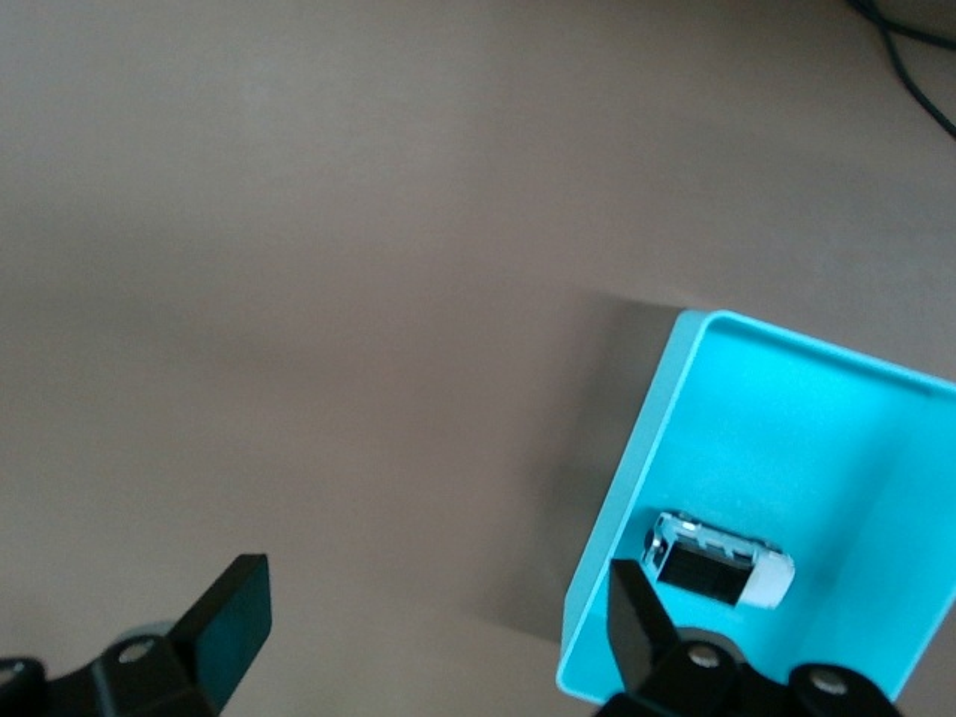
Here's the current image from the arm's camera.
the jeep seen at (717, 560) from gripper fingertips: 376 mm
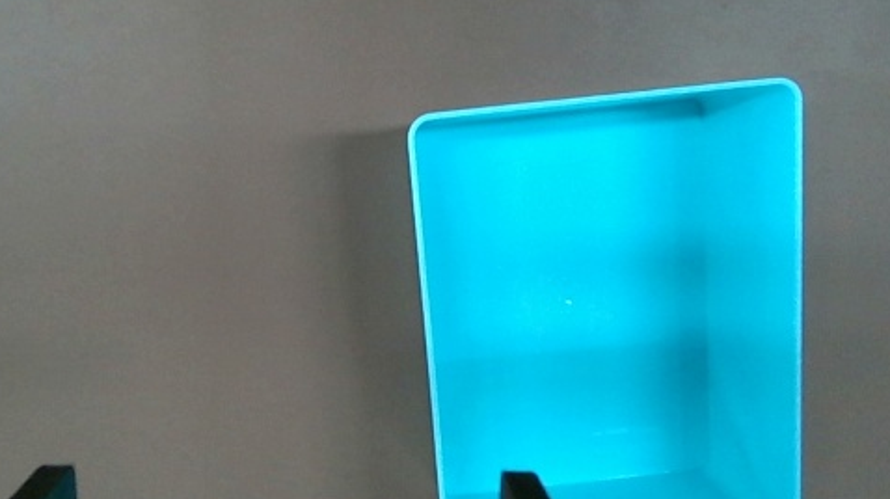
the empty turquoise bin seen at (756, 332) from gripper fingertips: 442 mm
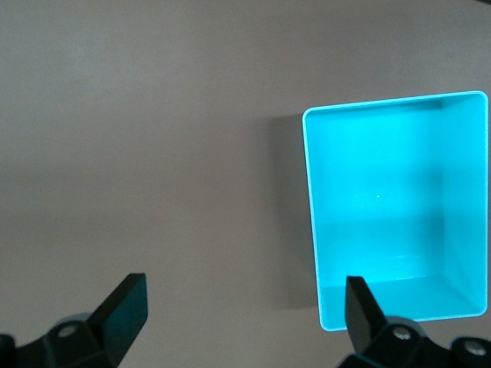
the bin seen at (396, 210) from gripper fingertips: 440 mm
